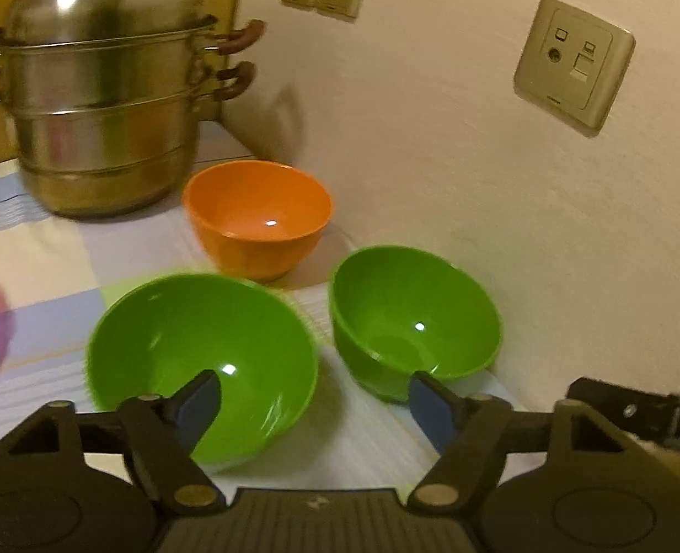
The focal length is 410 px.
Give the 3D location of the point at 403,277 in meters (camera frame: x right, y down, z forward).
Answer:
(0.059, 0.001, 0.383)

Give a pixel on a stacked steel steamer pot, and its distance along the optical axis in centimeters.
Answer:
(106,110), 34.2 centimeters

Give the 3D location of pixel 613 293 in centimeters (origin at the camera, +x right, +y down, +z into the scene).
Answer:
(22.2, 1.4, 28.0)

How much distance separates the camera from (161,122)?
15.60 inches

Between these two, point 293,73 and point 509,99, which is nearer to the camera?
point 509,99

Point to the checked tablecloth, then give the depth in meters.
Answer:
(51, 259), 0.366 meters

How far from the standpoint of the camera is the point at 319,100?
0.50 metres

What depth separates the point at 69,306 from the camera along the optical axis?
330 millimetres

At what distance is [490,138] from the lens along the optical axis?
0.34 metres

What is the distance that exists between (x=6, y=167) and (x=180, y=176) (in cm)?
31.8

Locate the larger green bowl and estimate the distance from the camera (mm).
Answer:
(195, 336), 300 mm

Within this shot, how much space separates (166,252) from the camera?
419mm

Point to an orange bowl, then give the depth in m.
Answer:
(257, 208), 0.455 m

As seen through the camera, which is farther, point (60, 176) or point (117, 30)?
point (60, 176)

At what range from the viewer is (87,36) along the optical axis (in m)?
0.29

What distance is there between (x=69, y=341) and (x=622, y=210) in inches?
18.43

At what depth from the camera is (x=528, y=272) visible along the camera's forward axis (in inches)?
13.44

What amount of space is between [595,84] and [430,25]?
0.17 m

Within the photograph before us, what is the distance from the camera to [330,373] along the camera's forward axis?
351 mm

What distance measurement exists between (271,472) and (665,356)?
32.0 centimetres
